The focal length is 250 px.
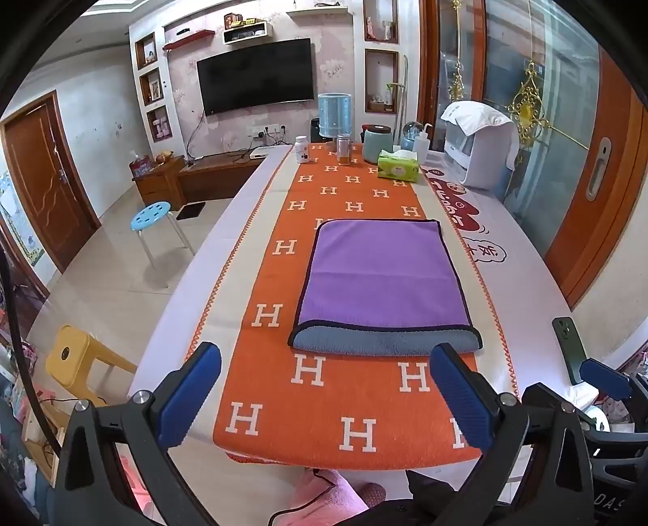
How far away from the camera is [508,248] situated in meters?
0.50

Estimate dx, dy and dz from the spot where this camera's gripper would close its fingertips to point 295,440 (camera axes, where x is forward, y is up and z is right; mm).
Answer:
(131, -173, -33)

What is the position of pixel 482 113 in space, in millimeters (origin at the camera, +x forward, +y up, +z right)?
(527, 495, 493)

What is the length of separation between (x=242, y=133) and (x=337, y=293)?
2.39 metres

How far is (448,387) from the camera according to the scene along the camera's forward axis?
0.09 m

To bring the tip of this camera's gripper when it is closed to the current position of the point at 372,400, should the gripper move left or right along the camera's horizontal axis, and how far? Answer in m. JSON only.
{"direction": "right", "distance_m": 0.067}

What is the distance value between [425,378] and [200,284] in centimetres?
43.5

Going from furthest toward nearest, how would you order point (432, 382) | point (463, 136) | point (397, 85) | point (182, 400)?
point (397, 85) → point (463, 136) → point (432, 382) → point (182, 400)

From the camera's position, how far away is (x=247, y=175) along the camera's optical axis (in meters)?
2.07

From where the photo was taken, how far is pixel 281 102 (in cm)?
187.8

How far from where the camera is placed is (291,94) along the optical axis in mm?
1807

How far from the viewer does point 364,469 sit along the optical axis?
9.25 inches

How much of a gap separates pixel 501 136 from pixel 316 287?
75.0cm

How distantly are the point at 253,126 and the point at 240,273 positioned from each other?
2232 millimetres

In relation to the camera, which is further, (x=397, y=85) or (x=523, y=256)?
(x=397, y=85)

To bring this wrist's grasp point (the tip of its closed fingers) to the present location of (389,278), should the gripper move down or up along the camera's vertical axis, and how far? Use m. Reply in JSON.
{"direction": "up", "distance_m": 0.028}

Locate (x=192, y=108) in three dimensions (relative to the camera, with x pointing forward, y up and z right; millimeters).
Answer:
(1879, 1702, -1333)

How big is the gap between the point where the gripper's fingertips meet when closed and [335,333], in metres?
0.23

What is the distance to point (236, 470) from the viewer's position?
72.3 cm

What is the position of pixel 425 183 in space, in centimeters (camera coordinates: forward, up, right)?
(73.6, 30.2, 34.1)

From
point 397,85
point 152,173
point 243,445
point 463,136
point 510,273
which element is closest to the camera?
point 243,445

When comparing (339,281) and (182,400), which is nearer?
(182,400)

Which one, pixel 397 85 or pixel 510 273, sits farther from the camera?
pixel 397 85

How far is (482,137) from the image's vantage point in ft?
1.87

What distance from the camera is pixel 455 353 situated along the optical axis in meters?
0.09

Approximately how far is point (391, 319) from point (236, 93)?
243.5cm

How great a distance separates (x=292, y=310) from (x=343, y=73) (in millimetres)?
2244
